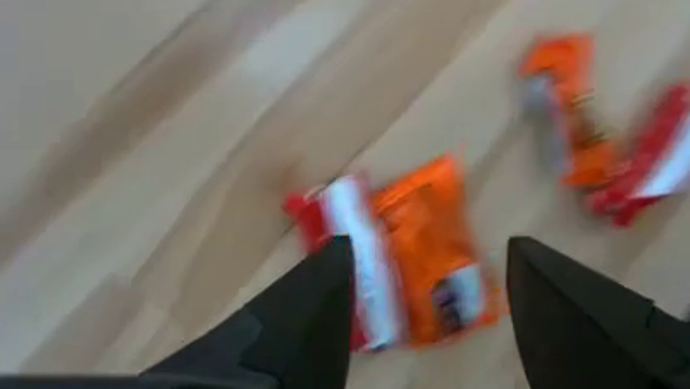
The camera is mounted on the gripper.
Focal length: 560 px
Question: How far is pixel [85, 54] to pixel [257, 104]?
A. 15.3 cm
B. 24.4 cm
C. 6.0 cm
D. 9.6 cm
Answer: C.

Question: How far away does pixel [166, 339] sit from the point where this was shot?
A. 6.8 cm
B. 22.6 cm
C. 12.4 cm
Answer: B.

Question: hey which is further back, pixel [286, 255] or pixel [85, 54]
A. pixel [286, 255]
B. pixel [85, 54]
Answer: A.

Question: Can you see whether pixel [451, 226] or pixel [95, 238] is farther from the camera?
A. pixel [95, 238]
B. pixel [451, 226]
Answer: B.

Question: Is the camera more than 46 cm away from pixel [234, 97]?
A. No
B. Yes
Answer: A.

